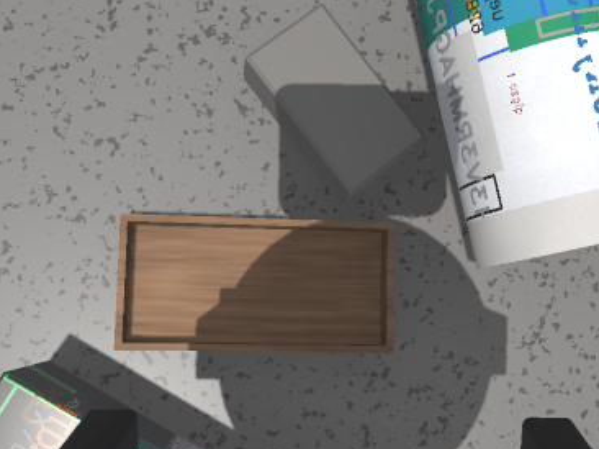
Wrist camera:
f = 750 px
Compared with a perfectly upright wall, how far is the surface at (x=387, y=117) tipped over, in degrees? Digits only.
90
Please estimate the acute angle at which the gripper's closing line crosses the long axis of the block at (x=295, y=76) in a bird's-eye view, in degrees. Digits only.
51
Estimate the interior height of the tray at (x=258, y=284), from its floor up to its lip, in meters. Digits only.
0.011
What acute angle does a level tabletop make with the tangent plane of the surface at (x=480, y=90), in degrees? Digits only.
57
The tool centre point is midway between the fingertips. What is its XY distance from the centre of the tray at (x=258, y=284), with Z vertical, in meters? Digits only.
0.034
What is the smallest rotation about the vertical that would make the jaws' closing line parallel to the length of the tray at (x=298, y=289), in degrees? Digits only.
0
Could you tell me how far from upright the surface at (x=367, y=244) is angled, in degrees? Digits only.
90
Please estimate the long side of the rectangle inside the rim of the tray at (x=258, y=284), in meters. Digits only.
0.086
